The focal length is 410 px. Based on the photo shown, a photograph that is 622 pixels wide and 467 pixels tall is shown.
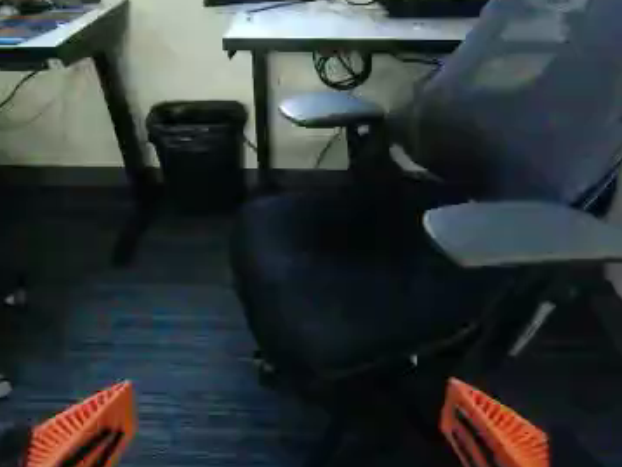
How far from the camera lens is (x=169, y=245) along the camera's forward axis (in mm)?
1616

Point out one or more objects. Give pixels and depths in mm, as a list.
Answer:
- office chair [360, 280]: 715 mm

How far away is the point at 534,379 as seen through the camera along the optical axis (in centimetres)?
119.7

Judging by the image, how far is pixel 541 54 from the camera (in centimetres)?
68.7

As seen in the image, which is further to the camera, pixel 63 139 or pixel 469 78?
pixel 63 139

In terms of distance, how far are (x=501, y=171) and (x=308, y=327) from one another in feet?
1.28

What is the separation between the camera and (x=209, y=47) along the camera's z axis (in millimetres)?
1615

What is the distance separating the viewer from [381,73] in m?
1.68

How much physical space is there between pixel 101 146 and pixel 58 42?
31.56 inches

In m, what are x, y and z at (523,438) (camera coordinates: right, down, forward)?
(0.071, 0.069, 0.135)

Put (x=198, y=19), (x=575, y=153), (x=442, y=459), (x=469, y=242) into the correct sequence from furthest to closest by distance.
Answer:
(x=198, y=19)
(x=442, y=459)
(x=575, y=153)
(x=469, y=242)

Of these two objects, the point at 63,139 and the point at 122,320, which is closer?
the point at 122,320

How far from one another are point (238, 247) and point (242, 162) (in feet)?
3.43

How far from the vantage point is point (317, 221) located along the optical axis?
851 mm

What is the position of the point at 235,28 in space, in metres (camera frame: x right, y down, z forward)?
(-0.200, -0.523, 1.150)

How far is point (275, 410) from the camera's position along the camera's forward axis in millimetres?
1069

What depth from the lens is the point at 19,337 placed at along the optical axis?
121.9 centimetres

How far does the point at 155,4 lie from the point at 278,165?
0.74 metres
